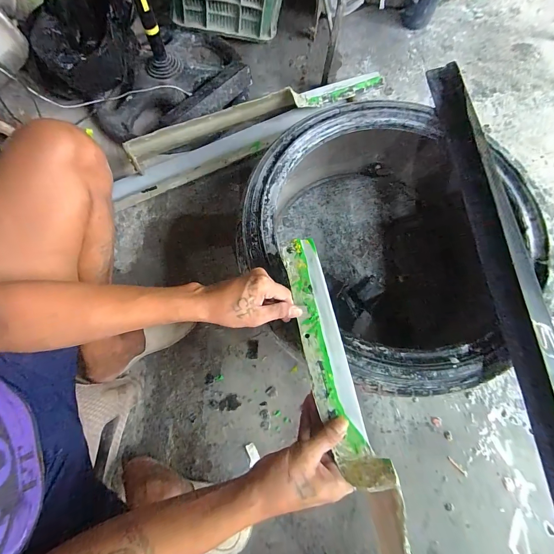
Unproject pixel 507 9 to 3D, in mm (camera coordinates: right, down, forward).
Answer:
(803, -939, 1044)

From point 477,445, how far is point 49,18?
1543 mm

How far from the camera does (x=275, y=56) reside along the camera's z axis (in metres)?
0.951

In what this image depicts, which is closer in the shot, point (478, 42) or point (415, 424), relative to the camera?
point (415, 424)

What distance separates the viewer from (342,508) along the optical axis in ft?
2.063

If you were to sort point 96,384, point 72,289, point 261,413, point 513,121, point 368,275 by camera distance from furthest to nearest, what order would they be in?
point 513,121 > point 368,275 > point 261,413 > point 96,384 > point 72,289

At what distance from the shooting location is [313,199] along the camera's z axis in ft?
2.673

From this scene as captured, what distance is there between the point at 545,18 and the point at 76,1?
150.6cm

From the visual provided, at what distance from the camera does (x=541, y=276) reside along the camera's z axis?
21.23 inches

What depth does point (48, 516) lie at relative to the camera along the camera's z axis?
0.360m

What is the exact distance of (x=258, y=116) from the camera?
82.6 cm

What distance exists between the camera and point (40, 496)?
328 mm

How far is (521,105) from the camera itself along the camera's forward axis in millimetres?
934

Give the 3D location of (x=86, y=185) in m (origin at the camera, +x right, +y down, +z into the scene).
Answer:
(-0.266, -0.127, 0.391)

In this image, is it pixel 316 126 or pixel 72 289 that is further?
pixel 316 126

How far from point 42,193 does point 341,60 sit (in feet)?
3.178

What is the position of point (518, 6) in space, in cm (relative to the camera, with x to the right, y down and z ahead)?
(84.0, -94.9, 104.5)

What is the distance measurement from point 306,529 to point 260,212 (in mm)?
629

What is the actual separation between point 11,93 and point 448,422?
1.389 metres

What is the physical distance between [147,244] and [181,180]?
7.56 inches

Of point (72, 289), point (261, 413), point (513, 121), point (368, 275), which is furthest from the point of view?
point (513, 121)

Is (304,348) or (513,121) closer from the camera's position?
(304,348)

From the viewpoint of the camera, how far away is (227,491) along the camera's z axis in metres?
0.335
